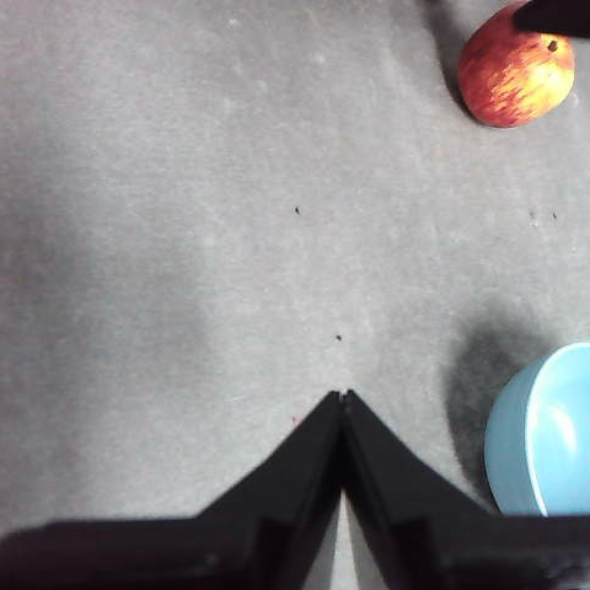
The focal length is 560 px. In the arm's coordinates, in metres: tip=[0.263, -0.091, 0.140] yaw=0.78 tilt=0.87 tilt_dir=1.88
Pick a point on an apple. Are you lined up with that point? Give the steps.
Apple: pixel (516, 74)
Where the gripper would land, going straight down: (197, 461)
Offset right in the image ≈ 0.164 m
Offset up in the image ≈ 0.237 m
Image right, in the arm's axes = (cos(yaw), sin(yaw)) = (cos(0.78), sin(0.78)) = (0.711, 0.703)
Image up, in the arm's axes = (-sin(yaw), cos(yaw)) = (-0.703, 0.711)
Move = offset right × image right + offset up × image up = 0.164 × (0.711, 0.703) + 0.237 × (-0.703, 0.711) = (-0.050, 0.284) m
New position = tip + move = (0.263, -0.091) + (-0.050, 0.284) = (0.213, 0.193) m
Distance to move = √((-0.050)² + 0.284²) = 0.288 m
Lined up (within 0.02 m)? 0.288 ≥ 0.02, so no
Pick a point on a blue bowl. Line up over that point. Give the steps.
Blue bowl: pixel (579, 436)
Where the gripper would land, going straight down: (197, 461)
Offset right in the image ≈ 0.235 m
Offset up in the image ≈ 0.026 m
Image right, in the arm's axes = (cos(yaw), sin(yaw)) = (cos(0.78), sin(0.78)) = (0.711, 0.703)
Image up, in the arm's axes = (-sin(yaw), cos(yaw)) = (-0.703, 0.711)
Move = offset right × image right + offset up × image up = 0.235 × (0.711, 0.703) + 0.026 × (-0.703, 0.711) = (0.149, 0.184) m
New position = tip + move = (0.263, -0.091) + (0.149, 0.184) = (0.412, 0.093) m
Distance to move = √(0.149² + 0.184²) = 0.237 m
Lined up before moving (within 0.02 m)? 0.237 ≥ 0.02, so no
